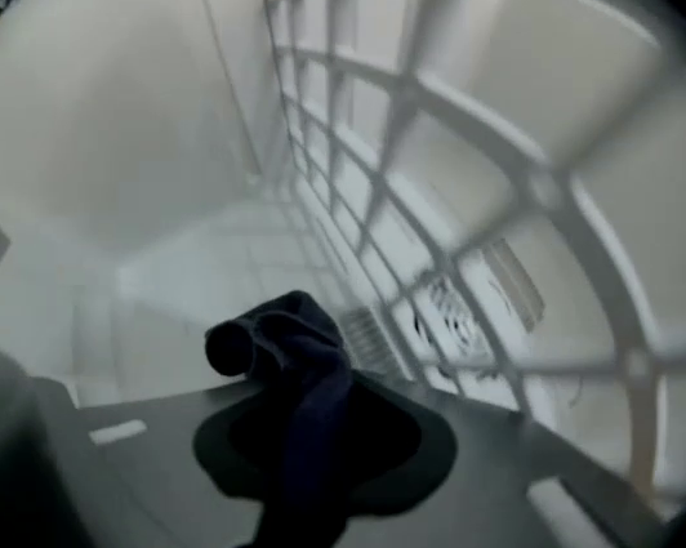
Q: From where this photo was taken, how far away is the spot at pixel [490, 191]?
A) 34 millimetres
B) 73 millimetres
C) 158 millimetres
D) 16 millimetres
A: C
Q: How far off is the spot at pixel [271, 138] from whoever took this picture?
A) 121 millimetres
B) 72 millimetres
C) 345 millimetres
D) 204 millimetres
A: A
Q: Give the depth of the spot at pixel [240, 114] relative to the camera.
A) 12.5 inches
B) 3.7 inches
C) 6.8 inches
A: B
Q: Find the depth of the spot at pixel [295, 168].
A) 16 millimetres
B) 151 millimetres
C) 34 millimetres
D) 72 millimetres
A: B
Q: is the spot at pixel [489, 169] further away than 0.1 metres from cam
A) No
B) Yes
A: B
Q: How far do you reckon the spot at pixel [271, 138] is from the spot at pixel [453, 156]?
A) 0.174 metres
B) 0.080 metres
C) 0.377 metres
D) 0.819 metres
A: A
